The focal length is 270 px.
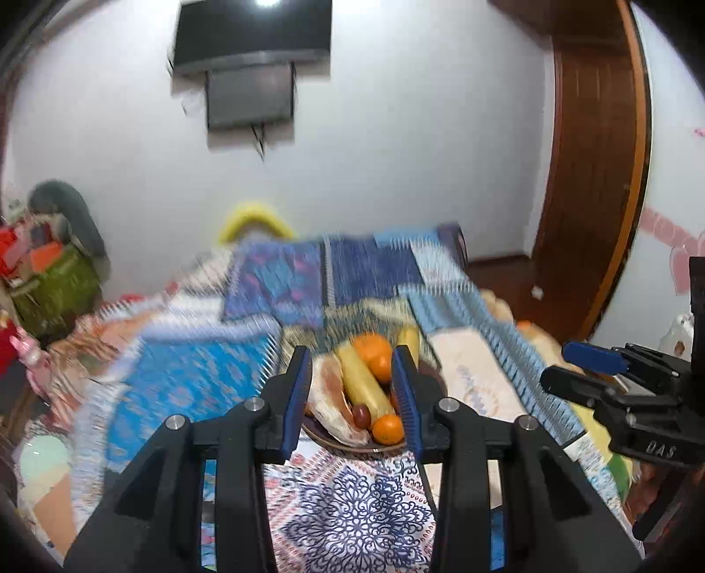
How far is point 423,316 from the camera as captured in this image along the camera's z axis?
47.2 centimetres

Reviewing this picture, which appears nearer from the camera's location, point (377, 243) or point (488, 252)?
point (377, 243)

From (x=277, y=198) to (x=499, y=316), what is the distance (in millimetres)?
1090

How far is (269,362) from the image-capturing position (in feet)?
1.159

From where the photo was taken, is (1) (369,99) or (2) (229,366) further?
(1) (369,99)

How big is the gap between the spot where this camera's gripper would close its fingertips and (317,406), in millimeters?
141

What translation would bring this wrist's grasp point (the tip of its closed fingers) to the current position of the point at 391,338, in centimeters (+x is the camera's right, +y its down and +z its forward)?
(6.1, 5.1, 29.3)

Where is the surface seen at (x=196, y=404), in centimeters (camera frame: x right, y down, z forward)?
(-19.3, 14.7, 26.8)

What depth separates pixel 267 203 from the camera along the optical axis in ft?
4.004

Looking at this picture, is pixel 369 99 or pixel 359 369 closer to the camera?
pixel 359 369

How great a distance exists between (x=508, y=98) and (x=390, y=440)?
1.981 m

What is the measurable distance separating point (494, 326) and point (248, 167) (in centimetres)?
117.1

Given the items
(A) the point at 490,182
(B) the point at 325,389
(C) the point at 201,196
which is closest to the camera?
(B) the point at 325,389

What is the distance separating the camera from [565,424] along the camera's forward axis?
248 millimetres

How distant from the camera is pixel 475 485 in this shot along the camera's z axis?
0.044 meters

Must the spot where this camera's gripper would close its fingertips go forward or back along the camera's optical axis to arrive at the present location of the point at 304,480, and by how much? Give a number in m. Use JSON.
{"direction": "forward", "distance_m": 0.091}

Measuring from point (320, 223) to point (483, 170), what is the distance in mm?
1088

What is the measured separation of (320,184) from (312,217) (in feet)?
0.578

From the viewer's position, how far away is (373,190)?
4.426 feet

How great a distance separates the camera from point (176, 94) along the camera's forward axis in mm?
796

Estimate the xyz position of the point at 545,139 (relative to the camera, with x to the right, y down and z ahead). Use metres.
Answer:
(1.479, -1.117, 1.469)

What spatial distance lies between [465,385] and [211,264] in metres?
0.523

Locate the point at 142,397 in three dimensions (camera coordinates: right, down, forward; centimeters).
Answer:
(-26.8, 14.3, 24.4)

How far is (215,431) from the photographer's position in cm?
6.6

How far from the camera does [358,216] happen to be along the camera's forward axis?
4.584ft

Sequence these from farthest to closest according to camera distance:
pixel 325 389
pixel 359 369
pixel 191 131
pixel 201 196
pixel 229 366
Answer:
pixel 201 196 → pixel 191 131 → pixel 229 366 → pixel 359 369 → pixel 325 389

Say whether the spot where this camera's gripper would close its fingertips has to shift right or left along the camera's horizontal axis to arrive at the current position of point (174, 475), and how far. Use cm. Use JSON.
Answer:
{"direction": "left", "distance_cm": 4.3}
